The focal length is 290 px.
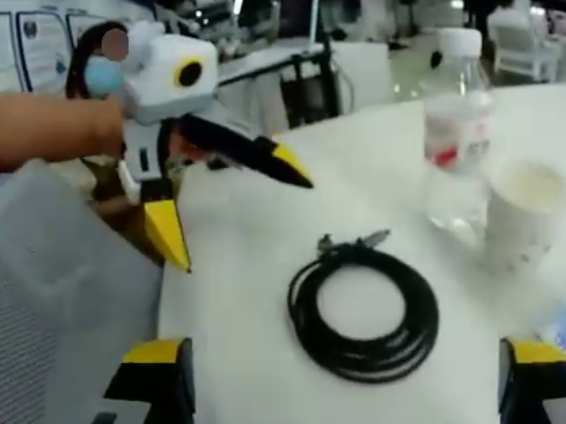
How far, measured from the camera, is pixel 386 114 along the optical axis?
510 millimetres

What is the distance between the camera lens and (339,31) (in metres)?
4.06

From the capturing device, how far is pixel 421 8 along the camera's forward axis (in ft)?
11.60

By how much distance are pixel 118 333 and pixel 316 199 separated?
0.25 m

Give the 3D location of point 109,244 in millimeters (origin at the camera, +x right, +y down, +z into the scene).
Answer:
(-178, 31, 251)

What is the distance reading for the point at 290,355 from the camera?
185mm

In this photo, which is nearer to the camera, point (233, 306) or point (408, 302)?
point (408, 302)

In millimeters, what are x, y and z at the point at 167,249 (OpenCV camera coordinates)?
(-72, 22, 165)

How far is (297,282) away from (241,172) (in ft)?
0.83

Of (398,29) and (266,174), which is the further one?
(398,29)

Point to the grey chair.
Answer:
(26, 304)

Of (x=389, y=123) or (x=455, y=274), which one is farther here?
(x=389, y=123)

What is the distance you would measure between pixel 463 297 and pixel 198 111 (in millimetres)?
268

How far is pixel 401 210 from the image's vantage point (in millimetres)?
275

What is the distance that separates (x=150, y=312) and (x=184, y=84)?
20.7cm

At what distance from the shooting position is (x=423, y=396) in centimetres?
13.1

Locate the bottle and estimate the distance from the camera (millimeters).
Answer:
[456,128], 176 millimeters

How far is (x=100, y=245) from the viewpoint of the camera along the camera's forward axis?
23.9 centimetres

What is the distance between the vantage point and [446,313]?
6.74 inches
